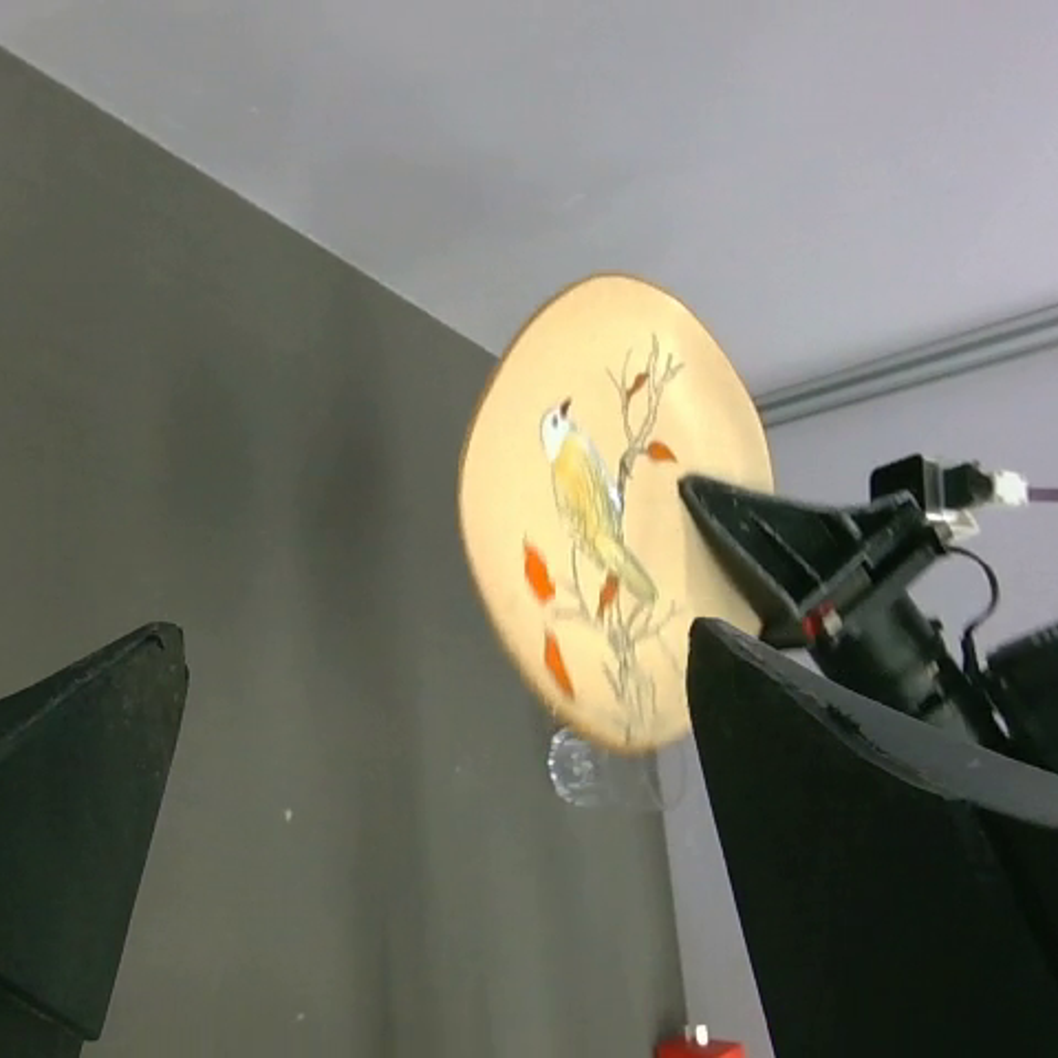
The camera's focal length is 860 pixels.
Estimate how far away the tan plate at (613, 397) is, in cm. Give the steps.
True size ≈ 19.3 cm
Edge pixels: (591, 739), (634, 278)
Size in the image = sqrt((634 - 591)^2 + (739 - 278)^2) = 463 px
Depth = focal length * true size / size in the image = 860 * 19.3 / 463 = 35.8 cm
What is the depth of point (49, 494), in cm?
42.1
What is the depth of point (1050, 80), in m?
0.523
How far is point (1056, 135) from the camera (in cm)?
56.8
